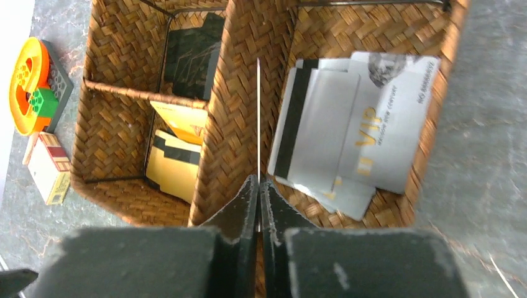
[request] Coming at the card near (x=394, y=93) from the same side as the small green block near (x=45, y=102): is that the left or right in the camera image?
[reply] left
[request] If the robot visits the card near (x=394, y=93) first and then the small green block near (x=45, y=102), which way does it travel between them, right or left?
[reply] left
